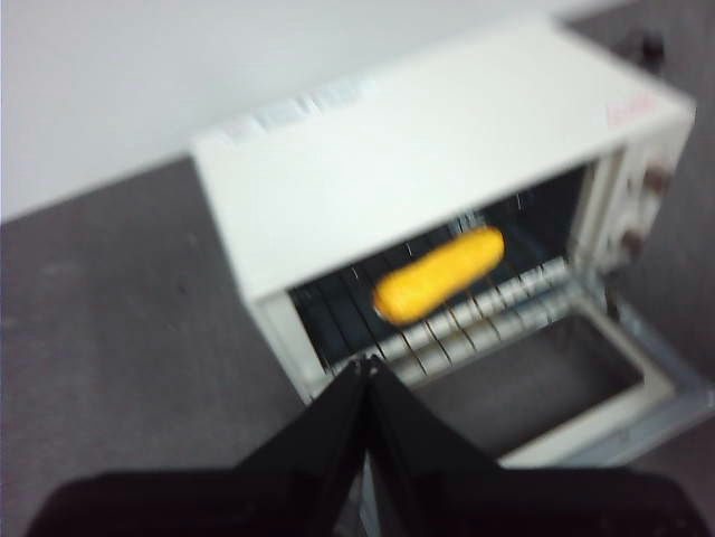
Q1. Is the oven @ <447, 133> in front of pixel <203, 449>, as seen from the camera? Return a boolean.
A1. true

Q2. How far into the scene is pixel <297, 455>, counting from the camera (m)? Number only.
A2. 0.082

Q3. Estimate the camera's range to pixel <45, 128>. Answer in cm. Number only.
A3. 66.5

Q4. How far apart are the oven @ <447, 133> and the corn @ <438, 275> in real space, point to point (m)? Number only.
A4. 0.113

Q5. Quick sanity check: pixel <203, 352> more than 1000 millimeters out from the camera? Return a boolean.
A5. false

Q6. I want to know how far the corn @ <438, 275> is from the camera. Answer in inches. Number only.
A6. 16.4

